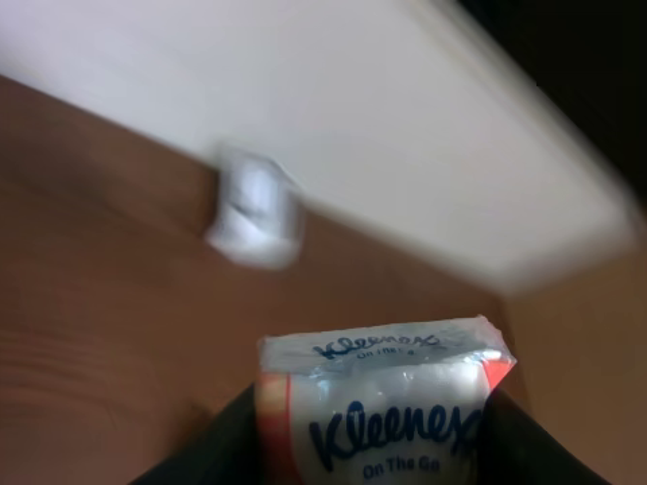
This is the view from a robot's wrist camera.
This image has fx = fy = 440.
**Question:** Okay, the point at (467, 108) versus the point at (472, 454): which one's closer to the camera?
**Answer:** the point at (472, 454)

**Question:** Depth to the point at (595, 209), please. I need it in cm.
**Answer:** around 85.9 cm

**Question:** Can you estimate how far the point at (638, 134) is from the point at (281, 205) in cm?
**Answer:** around 59.8 cm

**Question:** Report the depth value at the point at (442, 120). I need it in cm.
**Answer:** around 61.4 cm

